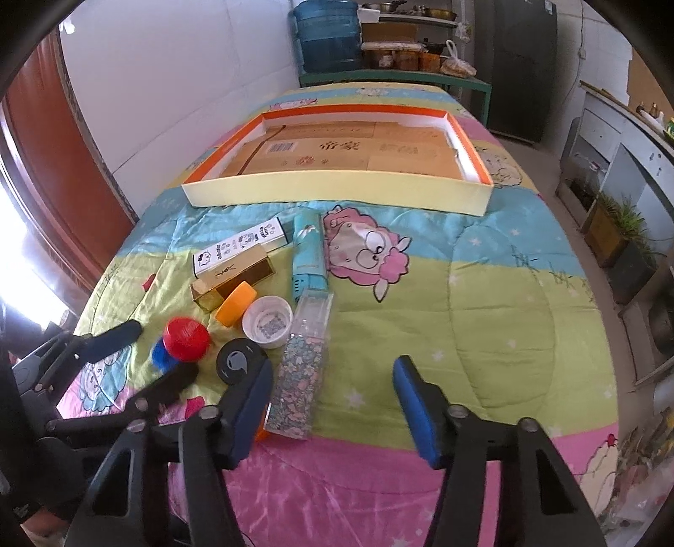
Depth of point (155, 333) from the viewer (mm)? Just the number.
162
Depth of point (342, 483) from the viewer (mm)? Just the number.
101
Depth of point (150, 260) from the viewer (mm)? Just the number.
210
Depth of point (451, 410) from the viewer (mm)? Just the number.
74
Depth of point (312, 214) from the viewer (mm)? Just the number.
197
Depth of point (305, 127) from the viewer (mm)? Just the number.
342
